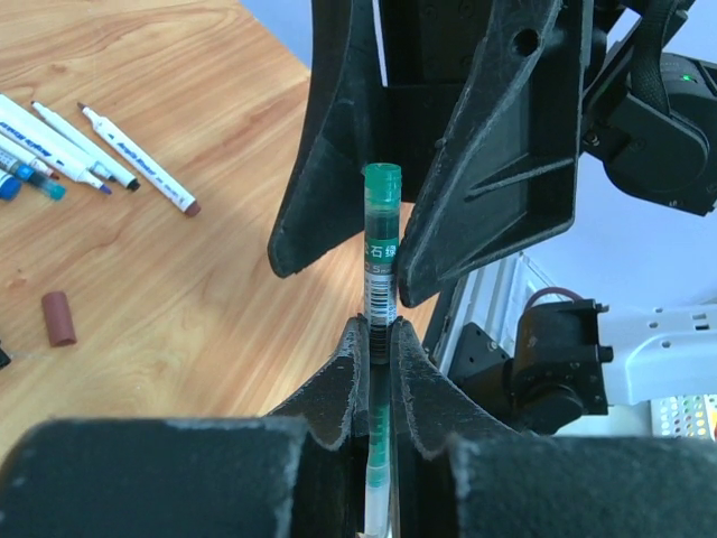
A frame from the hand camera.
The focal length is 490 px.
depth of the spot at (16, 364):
0.264m
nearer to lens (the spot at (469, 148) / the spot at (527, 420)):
the spot at (469, 148)
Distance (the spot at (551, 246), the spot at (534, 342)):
0.348m
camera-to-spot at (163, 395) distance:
0.299m
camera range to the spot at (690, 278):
0.616m
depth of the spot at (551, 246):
0.668m
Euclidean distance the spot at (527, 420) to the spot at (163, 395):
0.258m
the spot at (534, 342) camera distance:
0.362m
